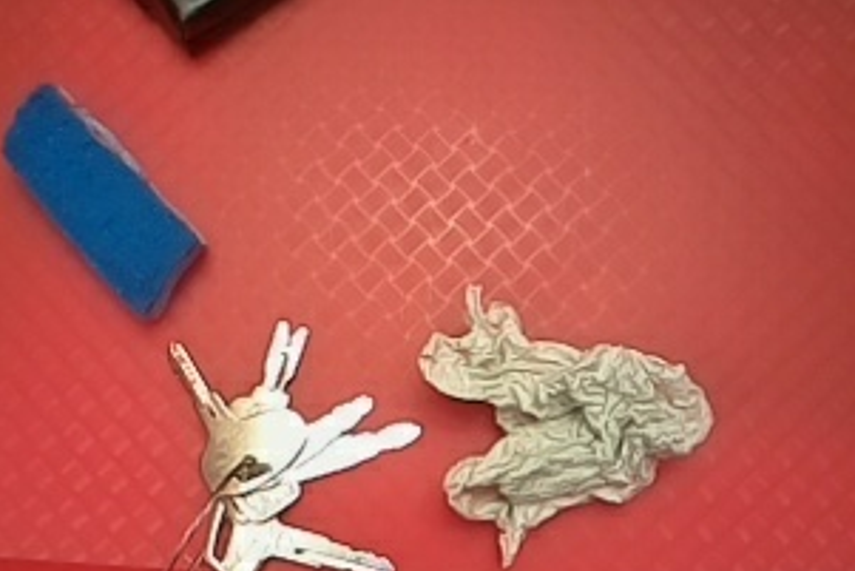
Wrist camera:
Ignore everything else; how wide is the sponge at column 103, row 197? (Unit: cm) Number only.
2.9
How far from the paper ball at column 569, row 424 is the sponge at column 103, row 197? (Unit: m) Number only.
0.147
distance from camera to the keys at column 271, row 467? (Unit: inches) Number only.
10.9
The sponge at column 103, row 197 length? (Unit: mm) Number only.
72
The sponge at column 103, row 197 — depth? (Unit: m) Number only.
0.269
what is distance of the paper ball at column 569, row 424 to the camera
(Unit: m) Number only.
0.258
